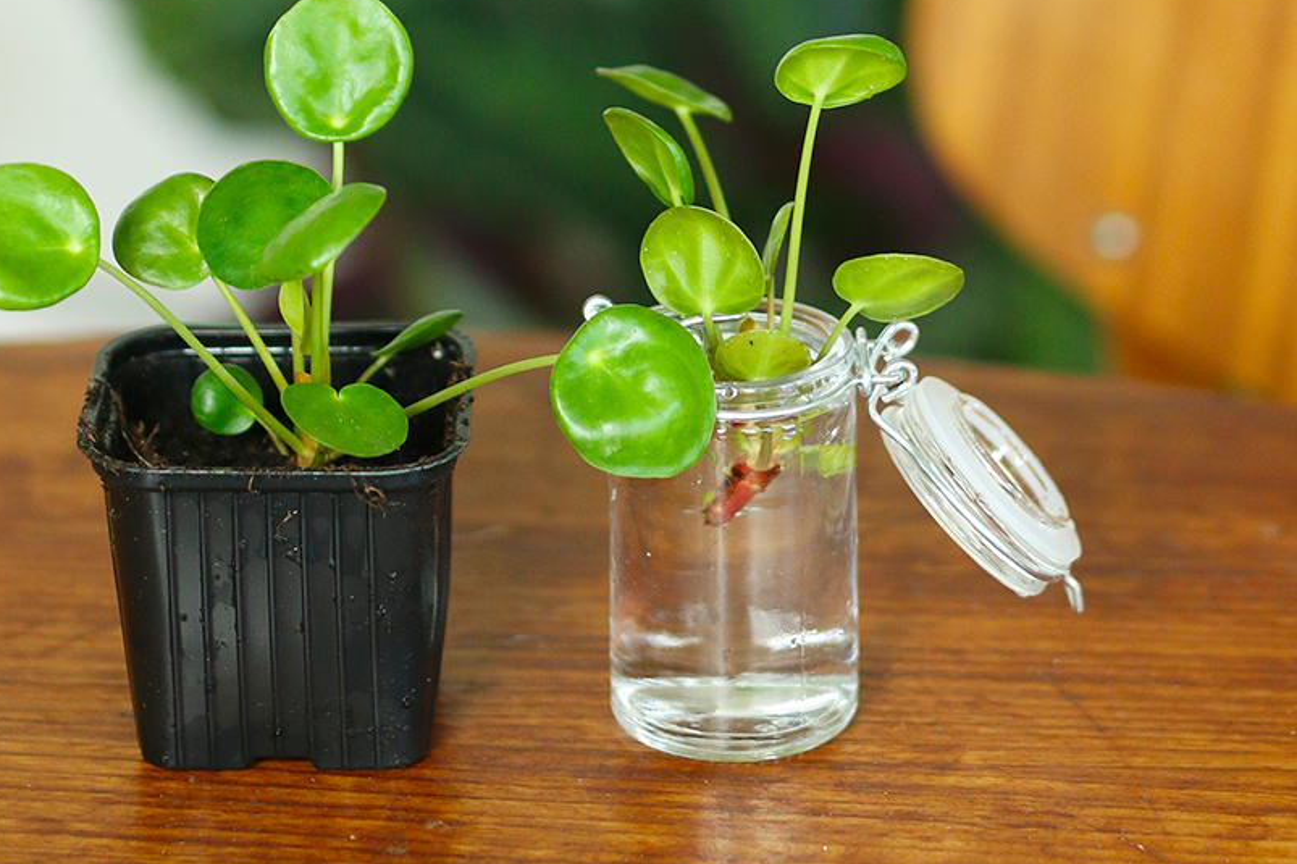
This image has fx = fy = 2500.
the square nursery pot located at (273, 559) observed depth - 18 inches
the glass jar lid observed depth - 19 inches
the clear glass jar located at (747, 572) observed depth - 19 inches
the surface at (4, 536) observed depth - 23 inches
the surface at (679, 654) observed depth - 19 inches
